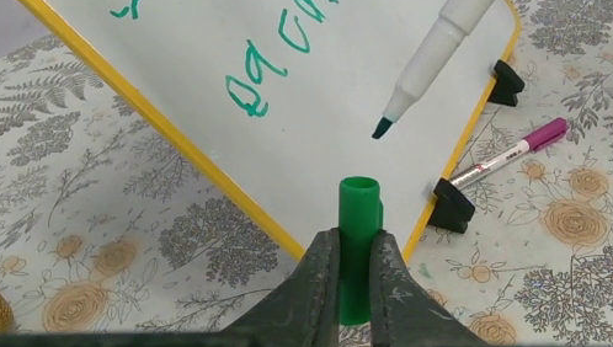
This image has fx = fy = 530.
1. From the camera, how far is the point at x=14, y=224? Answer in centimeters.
~41 centimeters
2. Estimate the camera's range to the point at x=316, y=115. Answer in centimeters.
~30 centimeters
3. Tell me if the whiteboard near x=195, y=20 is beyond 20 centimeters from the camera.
yes
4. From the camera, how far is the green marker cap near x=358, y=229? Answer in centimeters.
~14 centimeters
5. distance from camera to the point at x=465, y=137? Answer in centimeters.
~38 centimeters
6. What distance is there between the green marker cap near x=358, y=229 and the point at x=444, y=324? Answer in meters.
~0.06 meters
